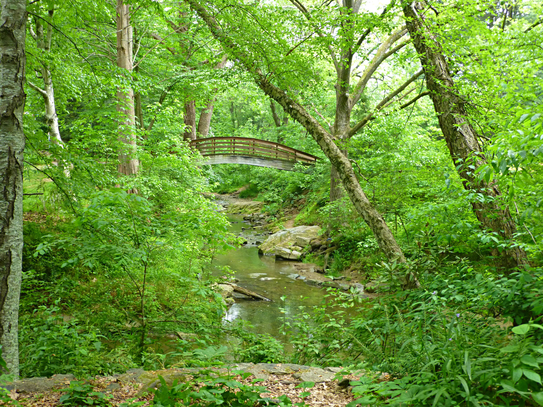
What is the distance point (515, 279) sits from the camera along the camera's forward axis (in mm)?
2219

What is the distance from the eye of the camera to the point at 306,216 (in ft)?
49.5

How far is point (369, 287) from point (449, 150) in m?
2.22

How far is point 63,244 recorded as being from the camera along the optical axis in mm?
3162

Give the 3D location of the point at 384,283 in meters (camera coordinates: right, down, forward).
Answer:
(1.42, 1.01, 4.23)

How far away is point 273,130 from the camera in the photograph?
26562mm

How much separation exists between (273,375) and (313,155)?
680 inches

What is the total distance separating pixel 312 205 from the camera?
51.3ft

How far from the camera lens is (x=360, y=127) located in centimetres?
999

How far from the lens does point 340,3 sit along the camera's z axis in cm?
1090

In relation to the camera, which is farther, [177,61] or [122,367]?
[177,61]

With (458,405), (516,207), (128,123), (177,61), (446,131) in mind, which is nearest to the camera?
(458,405)

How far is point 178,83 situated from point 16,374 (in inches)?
377

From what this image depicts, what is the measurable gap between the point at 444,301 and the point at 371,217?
211 centimetres

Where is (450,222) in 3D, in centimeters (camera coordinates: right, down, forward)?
(182, 20, 344)

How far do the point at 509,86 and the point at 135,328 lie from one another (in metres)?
5.29

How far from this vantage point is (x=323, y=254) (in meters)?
11.2

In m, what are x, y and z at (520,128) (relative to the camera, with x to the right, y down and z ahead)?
(1.85, -0.56, 2.51)

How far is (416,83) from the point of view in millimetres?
9477

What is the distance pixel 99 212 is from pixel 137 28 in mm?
8829

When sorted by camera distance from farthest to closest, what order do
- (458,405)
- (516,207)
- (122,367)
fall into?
(516,207) → (122,367) → (458,405)

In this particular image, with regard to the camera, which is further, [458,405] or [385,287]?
[385,287]
